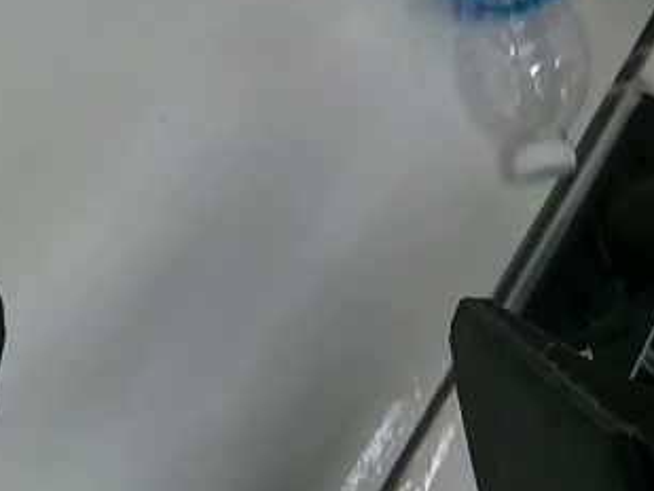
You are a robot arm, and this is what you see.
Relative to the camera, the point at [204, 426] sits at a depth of 38.1 cm.
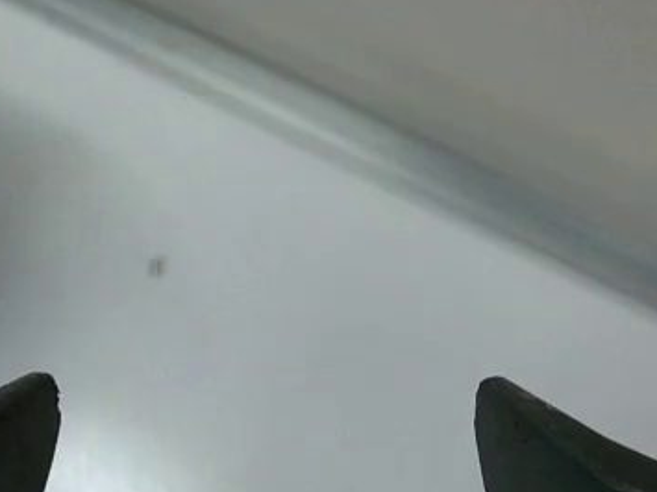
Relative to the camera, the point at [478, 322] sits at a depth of 51.0 cm.
